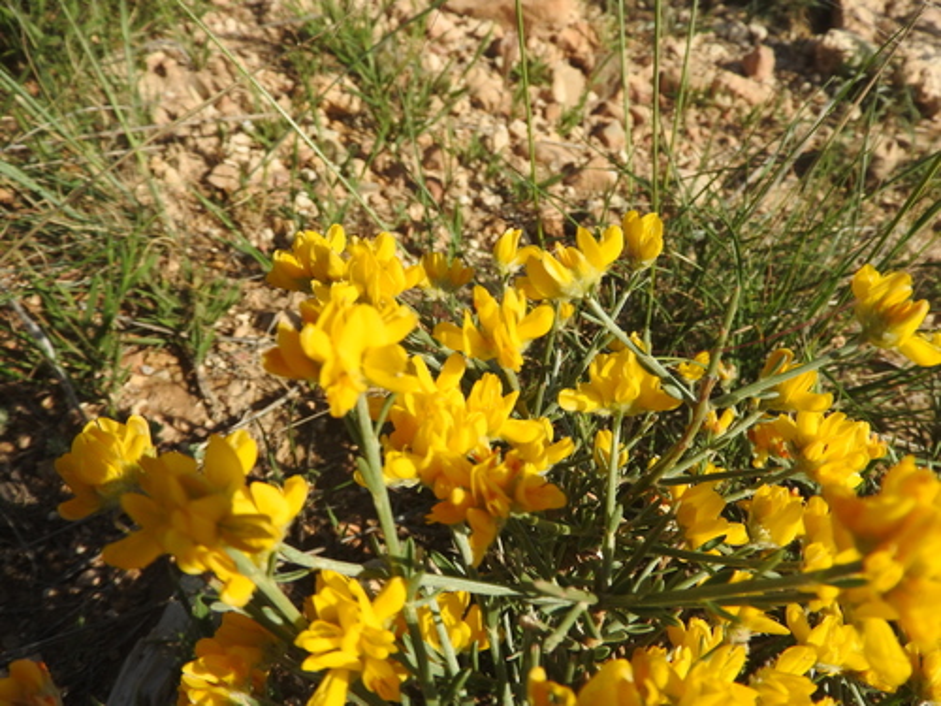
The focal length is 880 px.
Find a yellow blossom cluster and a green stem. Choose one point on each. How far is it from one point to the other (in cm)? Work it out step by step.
Yellow blossom cluster: at (181, 501), depth ≈ 15.1 cm
Green stem: at (733, 590), depth ≈ 16.4 cm
Difference in the image plane ≈ 10.0 cm
Depth difference = 16.4 - 15.1 = 1.3 cm
Distance = √(difference in the image plane² + depth difference²) = √(10.0² + 1.3²) = 10.1 cm
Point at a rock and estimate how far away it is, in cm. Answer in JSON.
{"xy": [742, 87], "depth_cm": 50.7}
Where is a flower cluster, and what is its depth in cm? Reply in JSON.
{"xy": [471, 450], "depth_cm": 18.9}
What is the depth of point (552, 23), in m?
0.517
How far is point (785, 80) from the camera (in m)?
0.528
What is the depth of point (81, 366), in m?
0.324
